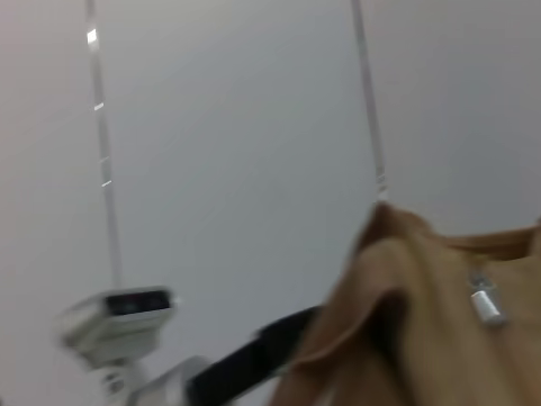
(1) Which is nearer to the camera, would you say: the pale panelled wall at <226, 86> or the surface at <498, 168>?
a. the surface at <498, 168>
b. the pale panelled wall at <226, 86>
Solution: a.
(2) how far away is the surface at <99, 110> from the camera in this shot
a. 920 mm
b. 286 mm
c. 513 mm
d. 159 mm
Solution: a.
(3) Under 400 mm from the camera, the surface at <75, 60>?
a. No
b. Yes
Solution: a.
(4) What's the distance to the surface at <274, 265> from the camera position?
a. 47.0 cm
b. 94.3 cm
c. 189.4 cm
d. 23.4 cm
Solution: b.
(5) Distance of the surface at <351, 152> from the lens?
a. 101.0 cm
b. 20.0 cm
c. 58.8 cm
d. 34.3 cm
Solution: a.
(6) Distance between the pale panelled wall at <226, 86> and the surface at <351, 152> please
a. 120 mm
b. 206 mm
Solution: b.
